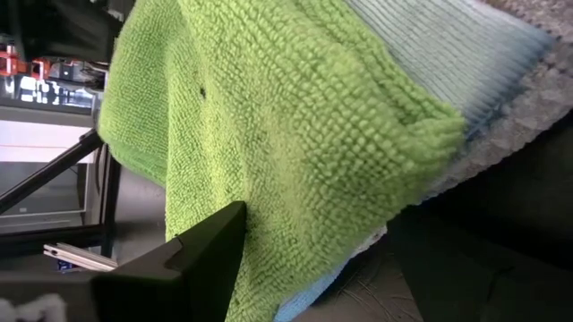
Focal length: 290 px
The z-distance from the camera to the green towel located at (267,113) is 9.4cm.
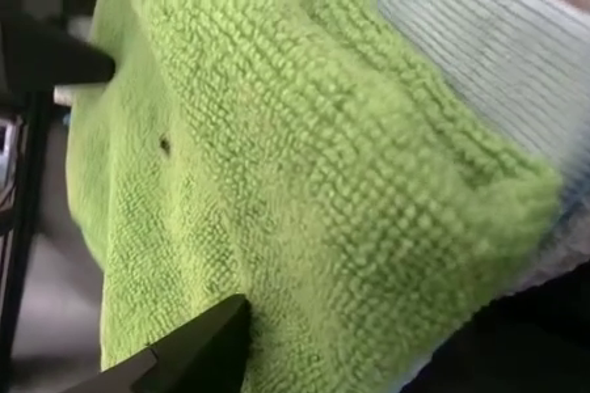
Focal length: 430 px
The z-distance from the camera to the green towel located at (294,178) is 9.2cm.
